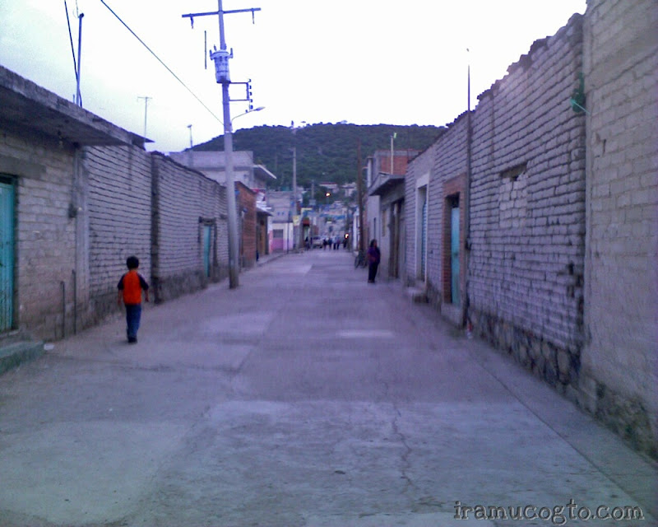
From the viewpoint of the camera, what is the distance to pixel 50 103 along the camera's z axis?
29.6 feet

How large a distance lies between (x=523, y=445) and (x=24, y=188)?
8.04 metres

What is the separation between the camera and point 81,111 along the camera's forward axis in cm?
1010

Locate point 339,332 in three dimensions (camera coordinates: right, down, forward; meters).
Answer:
(0.19, 1.29, 13.11)

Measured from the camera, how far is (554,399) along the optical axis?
771 cm

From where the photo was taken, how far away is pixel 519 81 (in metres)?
9.97

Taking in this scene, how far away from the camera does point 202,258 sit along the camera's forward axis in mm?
24172

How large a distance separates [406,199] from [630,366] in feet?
55.1

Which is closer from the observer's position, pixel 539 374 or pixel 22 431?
pixel 22 431

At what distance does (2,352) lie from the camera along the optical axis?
29.9 feet

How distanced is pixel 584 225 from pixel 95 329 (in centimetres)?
920

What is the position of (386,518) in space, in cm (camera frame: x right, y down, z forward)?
(38, 167, 459)

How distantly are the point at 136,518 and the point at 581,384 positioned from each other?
184 inches

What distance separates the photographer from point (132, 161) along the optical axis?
15.7 meters

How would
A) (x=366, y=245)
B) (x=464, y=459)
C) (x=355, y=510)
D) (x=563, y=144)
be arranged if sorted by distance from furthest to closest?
(x=366, y=245), (x=563, y=144), (x=464, y=459), (x=355, y=510)

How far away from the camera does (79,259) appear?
12414 mm

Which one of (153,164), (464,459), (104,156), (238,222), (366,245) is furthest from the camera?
(366,245)

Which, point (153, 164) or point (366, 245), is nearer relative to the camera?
point (153, 164)

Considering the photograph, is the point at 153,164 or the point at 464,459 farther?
the point at 153,164

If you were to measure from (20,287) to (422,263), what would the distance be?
12102 mm

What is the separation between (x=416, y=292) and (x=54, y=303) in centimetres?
996

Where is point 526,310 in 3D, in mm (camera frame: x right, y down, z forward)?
(2646, 633, 9352)

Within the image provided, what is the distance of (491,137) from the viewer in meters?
11.5
